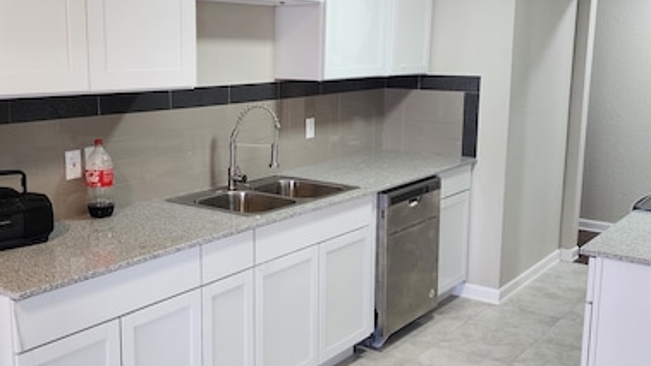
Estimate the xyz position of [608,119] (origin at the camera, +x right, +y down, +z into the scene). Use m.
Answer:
(2.33, -0.53, 5.99)

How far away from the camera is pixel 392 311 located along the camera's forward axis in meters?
3.71

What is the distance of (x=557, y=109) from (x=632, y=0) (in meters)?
1.50

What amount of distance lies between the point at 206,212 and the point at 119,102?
0.58 meters

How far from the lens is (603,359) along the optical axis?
8.27ft

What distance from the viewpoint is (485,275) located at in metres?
4.51

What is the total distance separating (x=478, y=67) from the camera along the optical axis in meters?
4.30

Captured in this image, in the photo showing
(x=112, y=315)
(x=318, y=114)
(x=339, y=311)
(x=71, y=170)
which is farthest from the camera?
(x=318, y=114)

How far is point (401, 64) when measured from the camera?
414 cm

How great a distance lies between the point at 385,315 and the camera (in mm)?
3649

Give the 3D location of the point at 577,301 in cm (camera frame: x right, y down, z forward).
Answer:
(158, 74, 457)

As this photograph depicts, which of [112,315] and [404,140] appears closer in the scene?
[112,315]

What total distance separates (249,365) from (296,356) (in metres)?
0.33

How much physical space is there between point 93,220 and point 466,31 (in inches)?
103

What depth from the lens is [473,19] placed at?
4277mm

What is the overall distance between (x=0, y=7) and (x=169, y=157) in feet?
3.82

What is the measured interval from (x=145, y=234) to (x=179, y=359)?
46 centimetres

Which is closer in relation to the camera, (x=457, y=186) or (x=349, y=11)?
(x=349, y=11)

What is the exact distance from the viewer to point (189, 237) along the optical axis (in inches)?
98.0

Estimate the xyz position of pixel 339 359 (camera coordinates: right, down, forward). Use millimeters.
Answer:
(65, 883, 3553)

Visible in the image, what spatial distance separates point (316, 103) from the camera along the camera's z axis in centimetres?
407

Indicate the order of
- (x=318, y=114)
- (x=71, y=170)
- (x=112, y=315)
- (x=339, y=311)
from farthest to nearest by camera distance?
(x=318, y=114) > (x=339, y=311) > (x=71, y=170) > (x=112, y=315)
